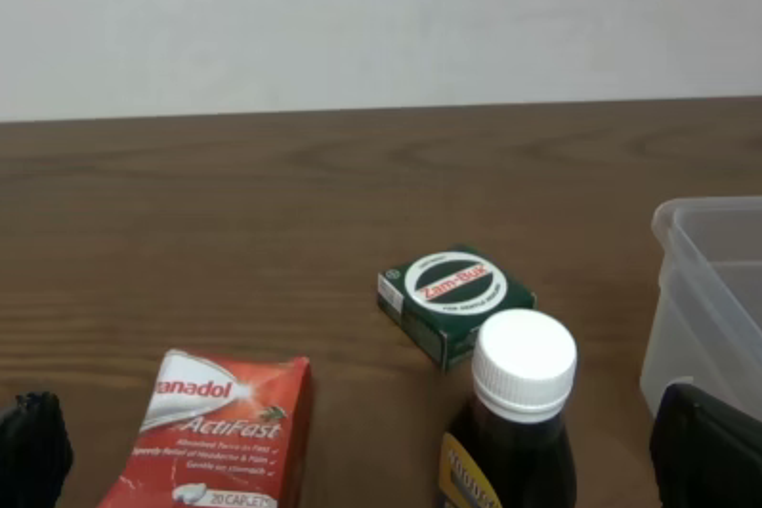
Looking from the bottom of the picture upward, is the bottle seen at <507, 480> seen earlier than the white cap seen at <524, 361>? yes
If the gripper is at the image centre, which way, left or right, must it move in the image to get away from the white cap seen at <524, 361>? left
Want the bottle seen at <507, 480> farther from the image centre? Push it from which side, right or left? left
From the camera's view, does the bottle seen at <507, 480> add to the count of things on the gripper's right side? yes
